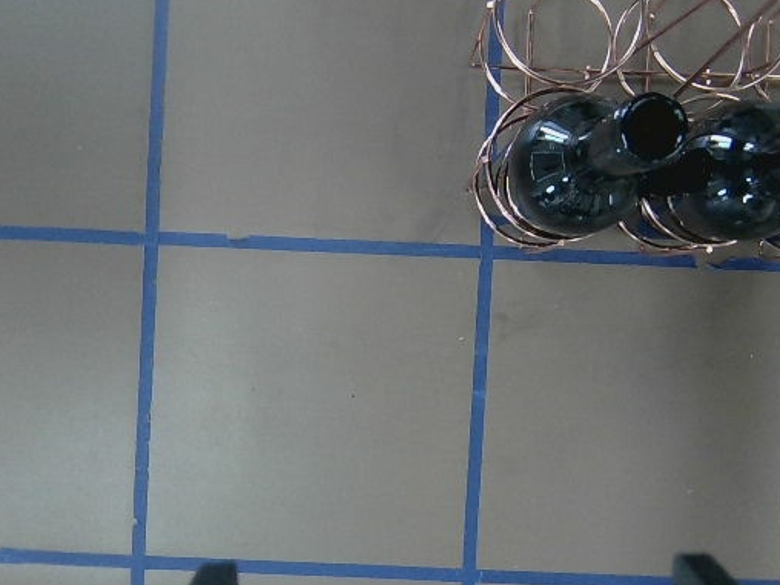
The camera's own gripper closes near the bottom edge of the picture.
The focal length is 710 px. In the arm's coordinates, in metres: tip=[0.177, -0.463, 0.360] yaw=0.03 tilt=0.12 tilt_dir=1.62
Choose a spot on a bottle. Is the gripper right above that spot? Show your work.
Bottle: pixel (581, 154)
Going straight down, the gripper lands at: (417, 402)
Gap right in the picture ≈ 0.071 m
Gap up in the picture ≈ 0.132 m
Picture right, in the arm's axes = (cos(yaw), sin(yaw)) = (cos(0.03), sin(0.03)) = (1.000, 0.030)
Picture up, in the arm's axes = (-sin(yaw), cos(yaw)) = (-0.030, 1.000)
Move = gap right × picture right + gap up × picture up = 0.071 × (1.000, 0.030) + 0.132 × (-0.030, 1.000) = (0.067, 0.134) m
Goal = tip + move = (0.177, -0.463) + (0.067, 0.134) = (0.244, -0.329) m
Distance to move = √(0.067² + 0.134²) = 0.150 m
Lined up (within 0.02 m)? 0.150 ≥ 0.02, so no
